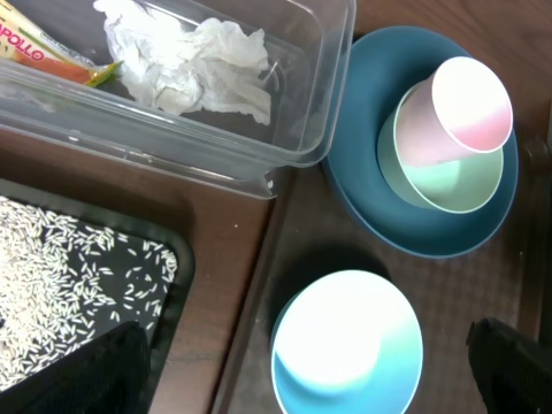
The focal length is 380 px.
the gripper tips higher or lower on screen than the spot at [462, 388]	Higher
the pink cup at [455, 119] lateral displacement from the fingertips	Right 4.9in
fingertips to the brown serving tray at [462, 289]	12.5in
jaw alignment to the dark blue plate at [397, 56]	Right 3.3in, up 1.8in
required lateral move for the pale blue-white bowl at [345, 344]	Right
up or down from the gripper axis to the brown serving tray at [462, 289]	Down
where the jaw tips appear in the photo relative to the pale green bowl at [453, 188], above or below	Below
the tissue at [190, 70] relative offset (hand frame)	Left 3.3in, up 1.7in, forward 8.3in
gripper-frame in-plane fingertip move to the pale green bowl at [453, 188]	Right 5.4in, down 2.5in
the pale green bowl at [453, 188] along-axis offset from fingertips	9.8in
